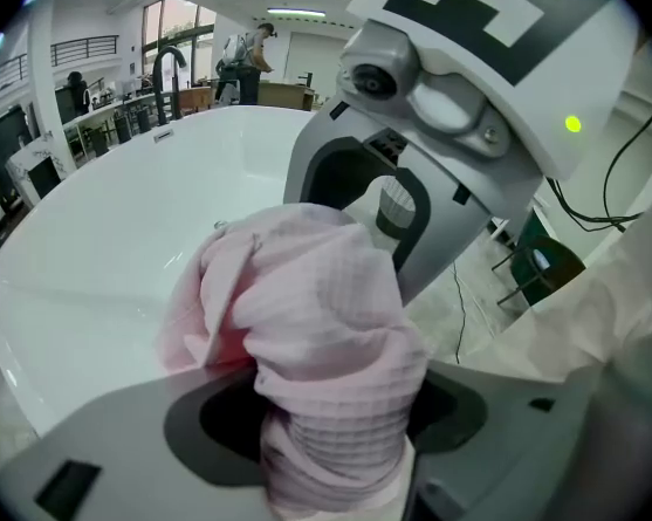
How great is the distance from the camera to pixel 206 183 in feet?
2.821

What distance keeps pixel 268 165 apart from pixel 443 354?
1.607 metres

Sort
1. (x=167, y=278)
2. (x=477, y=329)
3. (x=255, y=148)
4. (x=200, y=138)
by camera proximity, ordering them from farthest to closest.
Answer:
(x=255, y=148)
(x=477, y=329)
(x=200, y=138)
(x=167, y=278)

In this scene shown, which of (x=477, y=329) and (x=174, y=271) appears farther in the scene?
(x=477, y=329)

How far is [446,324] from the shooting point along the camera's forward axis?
0.822 meters

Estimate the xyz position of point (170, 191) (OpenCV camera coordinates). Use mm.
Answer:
(-688, -317, 611)

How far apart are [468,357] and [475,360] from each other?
61 millimetres

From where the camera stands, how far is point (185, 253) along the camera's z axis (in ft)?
2.178

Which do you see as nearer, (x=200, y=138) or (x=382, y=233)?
(x=200, y=138)

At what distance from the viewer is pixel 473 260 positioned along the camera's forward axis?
1.324 metres

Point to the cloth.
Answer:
(317, 323)

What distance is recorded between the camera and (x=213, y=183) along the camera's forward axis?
92.2 cm

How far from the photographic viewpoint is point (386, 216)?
3.682 feet

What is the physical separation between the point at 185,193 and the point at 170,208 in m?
0.127

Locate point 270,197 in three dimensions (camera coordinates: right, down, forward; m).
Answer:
(-0.349, -0.406, 1.071)

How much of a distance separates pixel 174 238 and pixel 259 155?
84.9 cm

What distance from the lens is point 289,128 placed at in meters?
1.038

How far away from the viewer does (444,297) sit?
37.20 inches
